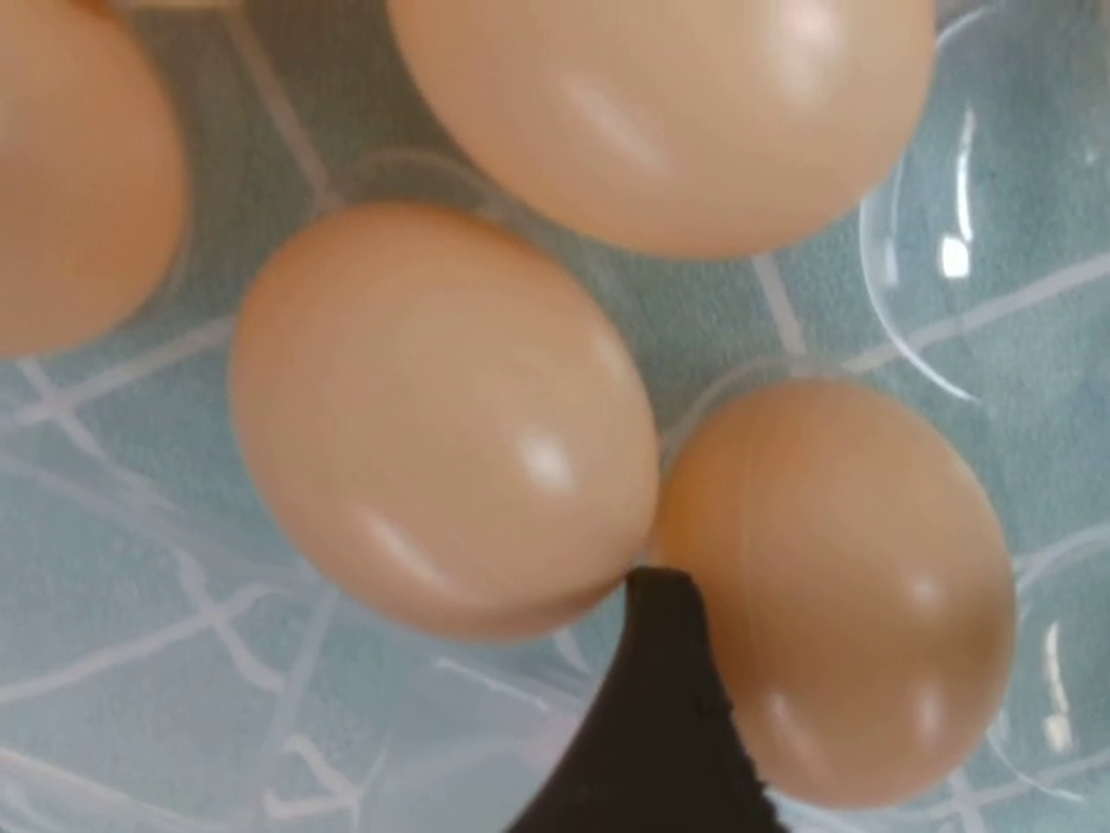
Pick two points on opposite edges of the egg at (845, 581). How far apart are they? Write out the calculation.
Real span ≈ 4.9 cm
Endpoints: (752, 395), (944, 776)
Span in pixels = √((944 - 752)² + (776 - 395)²) = 427 px
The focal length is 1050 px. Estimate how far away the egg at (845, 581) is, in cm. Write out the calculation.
Distance = focal length × real span / span in pixels = 1050 × 4.9 / 427 = 12.0 cm
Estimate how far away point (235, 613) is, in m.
0.170
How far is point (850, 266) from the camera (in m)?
0.143
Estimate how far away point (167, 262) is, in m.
0.127
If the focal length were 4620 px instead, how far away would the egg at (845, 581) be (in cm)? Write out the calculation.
Distance = focal length × real span / span in pixels = 4620 × 4.9 / 427 = 53.0 cm
